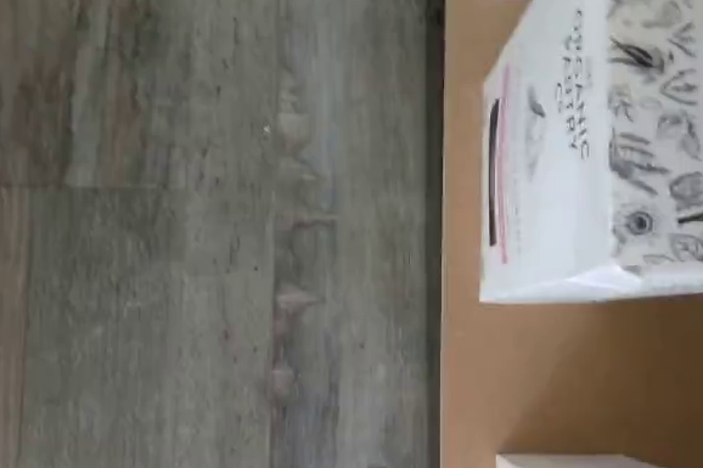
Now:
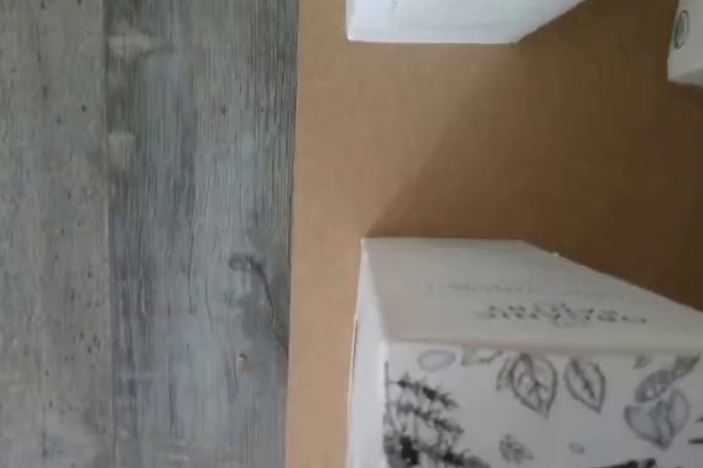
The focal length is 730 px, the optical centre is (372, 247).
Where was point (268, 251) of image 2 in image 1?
[397, 462]
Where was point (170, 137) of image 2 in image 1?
[321, 370]
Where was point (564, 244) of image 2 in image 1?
[657, 456]
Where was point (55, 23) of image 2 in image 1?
[237, 285]
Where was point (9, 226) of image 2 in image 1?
[189, 447]
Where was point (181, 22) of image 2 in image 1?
[331, 281]
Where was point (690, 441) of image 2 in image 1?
out of view
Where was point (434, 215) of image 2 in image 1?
[552, 434]
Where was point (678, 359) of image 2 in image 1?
out of view
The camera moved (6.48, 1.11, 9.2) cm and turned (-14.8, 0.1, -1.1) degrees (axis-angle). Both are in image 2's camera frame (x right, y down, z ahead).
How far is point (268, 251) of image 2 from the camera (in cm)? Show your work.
Same point in image 1: (397, 462)
Lens distortion: small
Corrected for the turn = (397, 462) rotated by (14.8, -0.1, 1.1) degrees = (393, 268)
Disparity in x = 393 - 268 = 125 px
Pixels from centre = 393 - 372 = 21 px
Depth = (focal length * move right - pixels from centre * move ahead) / disparity = (730 * 6.48 - 21 * 9.2) / 125 = (4730.4 - 193.2) / 125 = 4537.2 / 125 = 36.3 cm
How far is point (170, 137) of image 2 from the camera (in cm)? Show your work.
Same point in image 1: (321, 370)
Lens distortion: small
Corrected for the turn = (321, 370) rotated by (14.8, -0.1, 1.1) degrees = (320, 179)
Disparity in x = 320 - 170 = 150 px
Pixels from centre = 320 - 372 = -52 px
Depth = (focal length * move right - pixels from centre * move ahead) / disparity = (730 * 6.48 - (-52) * 9.2) / 150 = (4730.4 - (-478.4)) / 150 = 5208.8 / 150 = 34.7 cm
